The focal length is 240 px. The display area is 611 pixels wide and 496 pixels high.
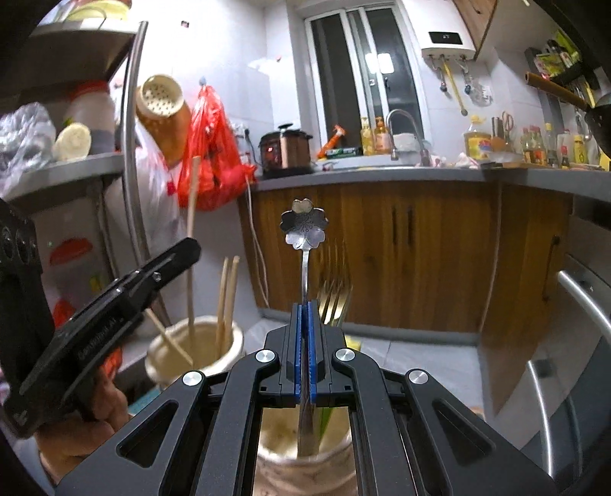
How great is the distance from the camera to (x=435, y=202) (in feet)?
2.525

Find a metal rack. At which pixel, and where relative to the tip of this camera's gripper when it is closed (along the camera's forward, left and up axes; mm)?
(131, 152), offset (232, 367, 247)

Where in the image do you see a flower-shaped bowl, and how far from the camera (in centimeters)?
(304,228), 13.2 centimeters

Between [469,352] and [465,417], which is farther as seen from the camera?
[469,352]

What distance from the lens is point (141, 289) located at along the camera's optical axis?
0.092 metres

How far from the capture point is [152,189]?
56.3 cm

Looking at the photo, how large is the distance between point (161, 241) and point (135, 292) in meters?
0.751

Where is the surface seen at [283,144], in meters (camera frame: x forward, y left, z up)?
(1.093, 0.112, 0.542)

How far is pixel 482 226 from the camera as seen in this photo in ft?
2.304

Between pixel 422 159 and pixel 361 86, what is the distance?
0.751 m

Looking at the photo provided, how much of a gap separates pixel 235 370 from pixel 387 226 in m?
0.894

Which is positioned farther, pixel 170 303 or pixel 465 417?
pixel 170 303

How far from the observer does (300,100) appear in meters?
1.325

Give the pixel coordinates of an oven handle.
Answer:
(584, 301)

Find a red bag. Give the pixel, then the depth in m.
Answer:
[210,160], 0.867 m

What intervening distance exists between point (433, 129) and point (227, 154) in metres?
1.155

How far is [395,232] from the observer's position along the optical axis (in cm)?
87.5

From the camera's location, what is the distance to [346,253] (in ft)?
3.281

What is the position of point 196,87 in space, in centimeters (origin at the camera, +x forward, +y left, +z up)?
(83.6, 52.9, 79.6)

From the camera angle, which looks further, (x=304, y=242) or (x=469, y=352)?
(x=469, y=352)

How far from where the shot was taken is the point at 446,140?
1.074 metres
